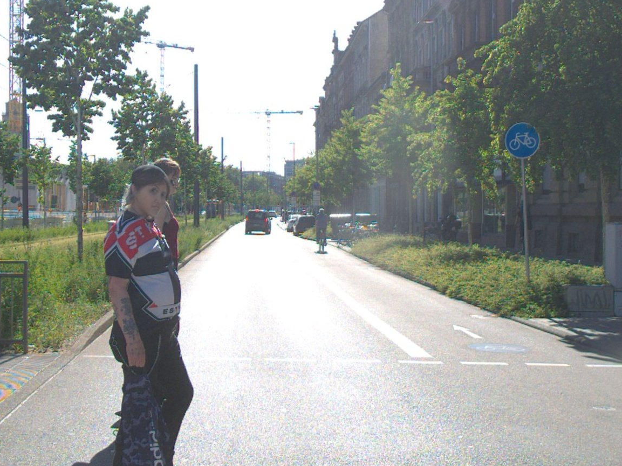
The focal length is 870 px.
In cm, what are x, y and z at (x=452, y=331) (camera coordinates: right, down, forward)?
(195, 131, 1223)

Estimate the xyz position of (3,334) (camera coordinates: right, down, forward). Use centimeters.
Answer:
(-339, 107, 948)

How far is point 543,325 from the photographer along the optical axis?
1316 cm

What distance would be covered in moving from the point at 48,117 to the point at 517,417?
39.7 feet

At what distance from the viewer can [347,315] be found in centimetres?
1396

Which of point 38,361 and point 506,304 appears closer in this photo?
point 38,361

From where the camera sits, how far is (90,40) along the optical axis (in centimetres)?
1649

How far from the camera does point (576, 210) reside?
1149 inches

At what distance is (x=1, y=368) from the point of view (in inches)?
328

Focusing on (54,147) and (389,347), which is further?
(54,147)

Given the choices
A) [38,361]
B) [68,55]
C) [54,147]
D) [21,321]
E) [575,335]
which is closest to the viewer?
[38,361]

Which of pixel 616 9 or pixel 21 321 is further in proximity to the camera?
pixel 616 9

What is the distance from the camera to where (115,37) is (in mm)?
15761

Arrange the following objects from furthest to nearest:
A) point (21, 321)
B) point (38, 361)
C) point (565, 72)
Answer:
point (565, 72)
point (21, 321)
point (38, 361)

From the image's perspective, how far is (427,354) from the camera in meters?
10.1

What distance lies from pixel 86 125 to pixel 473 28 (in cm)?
3046

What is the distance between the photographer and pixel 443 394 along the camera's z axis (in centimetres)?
772

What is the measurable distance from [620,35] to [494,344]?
7686 mm

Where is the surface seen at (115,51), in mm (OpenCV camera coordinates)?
(-3603, -3188, 15794)

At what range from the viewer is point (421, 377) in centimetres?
859

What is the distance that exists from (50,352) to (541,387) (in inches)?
204

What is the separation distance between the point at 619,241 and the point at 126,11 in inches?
383

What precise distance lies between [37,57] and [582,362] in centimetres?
1062
